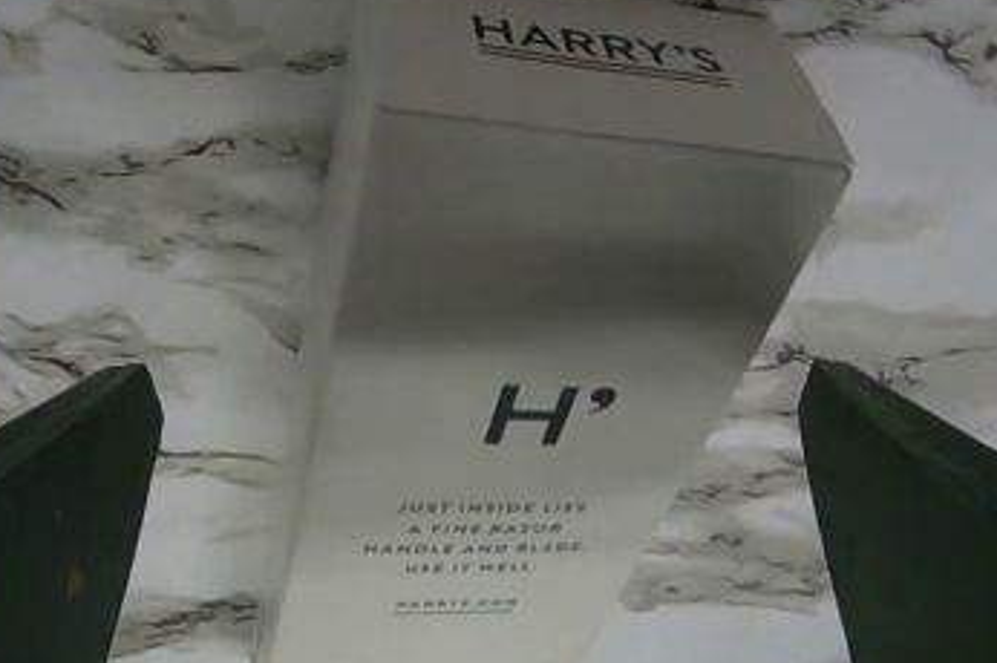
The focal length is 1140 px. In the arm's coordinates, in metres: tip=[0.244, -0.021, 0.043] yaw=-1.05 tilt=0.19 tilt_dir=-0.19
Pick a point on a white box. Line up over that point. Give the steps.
White box: at (586, 188)
Spot straight below the gripper: (474, 388)
Error right in the image ≈ 0.014 m
Error up in the image ≈ 0.034 m
Image right, in the arm's axes = (cos(yaw), sin(yaw)) = (cos(-1.05), sin(-1.05)) = (0.498, -0.867)
Image up, in the arm's axes = (-sin(yaw), cos(yaw)) = (0.867, 0.498)
Move = error right × image right + error up × image up = 0.014 × (0.498, -0.867) + 0.034 × (0.867, 0.498) = (0.036, 0.005) m
New position = tip + move = (0.244, -0.021) + (0.036, 0.005) = (0.280, -0.016) m
Distance to move = √(0.036² + 0.005²) = 0.036 m
Lined up to begin with (within 0.02 m)? 0.036 ≥ 0.02, so no
